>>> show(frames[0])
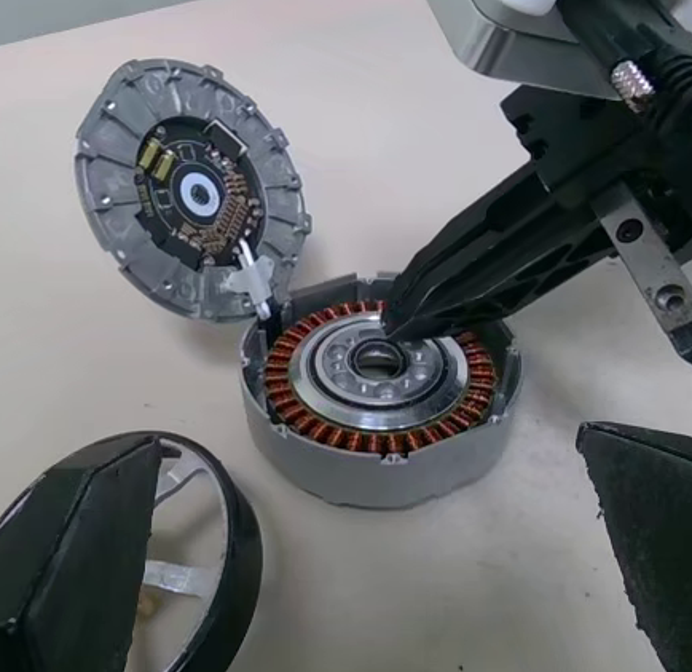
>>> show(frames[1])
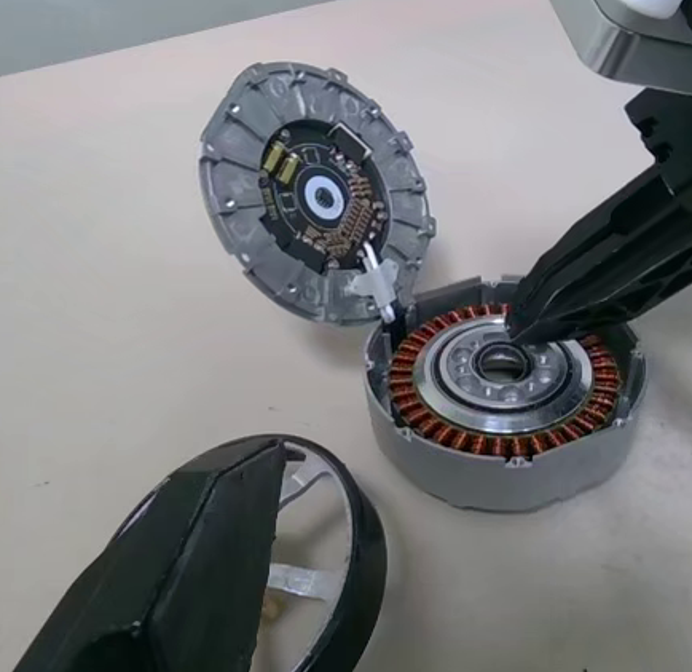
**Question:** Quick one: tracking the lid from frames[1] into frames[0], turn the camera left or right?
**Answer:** Left.

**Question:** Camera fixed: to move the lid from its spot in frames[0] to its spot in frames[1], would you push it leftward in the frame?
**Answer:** No.

